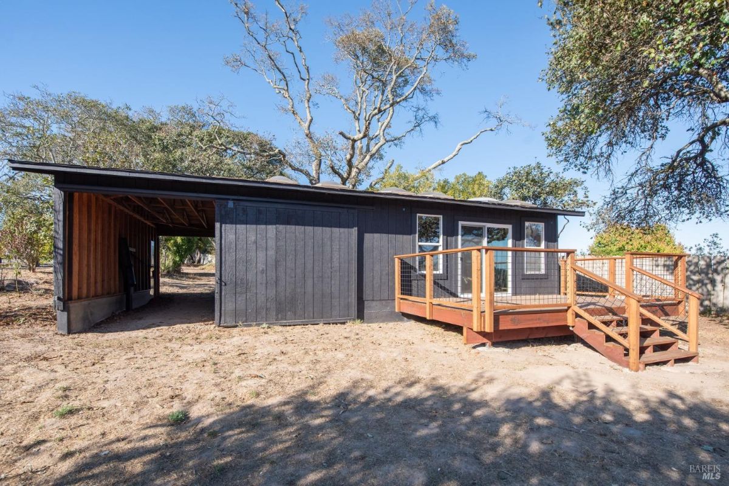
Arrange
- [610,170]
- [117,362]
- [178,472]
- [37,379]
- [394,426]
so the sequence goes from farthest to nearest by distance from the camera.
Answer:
1. [610,170]
2. [117,362]
3. [37,379]
4. [394,426]
5. [178,472]

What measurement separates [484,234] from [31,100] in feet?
57.8

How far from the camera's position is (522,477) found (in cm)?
228

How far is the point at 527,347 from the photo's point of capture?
5.66 metres

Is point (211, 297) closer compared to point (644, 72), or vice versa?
point (644, 72)

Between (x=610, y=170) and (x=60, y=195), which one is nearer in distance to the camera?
(x=60, y=195)

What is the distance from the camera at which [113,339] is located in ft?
18.6

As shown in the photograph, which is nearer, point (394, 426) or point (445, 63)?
point (394, 426)

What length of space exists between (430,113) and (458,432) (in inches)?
844

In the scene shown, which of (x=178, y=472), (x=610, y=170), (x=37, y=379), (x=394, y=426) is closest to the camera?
(x=178, y=472)

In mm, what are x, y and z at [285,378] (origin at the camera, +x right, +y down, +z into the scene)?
(-860, 1477, 4012)

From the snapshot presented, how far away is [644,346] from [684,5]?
4.93m

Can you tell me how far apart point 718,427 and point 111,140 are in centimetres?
1706

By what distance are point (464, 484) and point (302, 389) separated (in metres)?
1.94

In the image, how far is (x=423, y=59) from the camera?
2012 centimetres

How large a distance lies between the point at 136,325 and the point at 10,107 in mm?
13145

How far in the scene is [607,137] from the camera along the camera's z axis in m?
9.07

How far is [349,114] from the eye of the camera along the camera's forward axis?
21.4m

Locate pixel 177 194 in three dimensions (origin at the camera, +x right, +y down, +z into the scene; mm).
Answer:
(-3242, -838, 6371)

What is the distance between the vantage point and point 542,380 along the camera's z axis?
4164 mm

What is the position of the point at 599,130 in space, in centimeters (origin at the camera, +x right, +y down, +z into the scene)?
(558, -265, 870)

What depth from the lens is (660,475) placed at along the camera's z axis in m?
2.34

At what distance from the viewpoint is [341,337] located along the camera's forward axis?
607cm
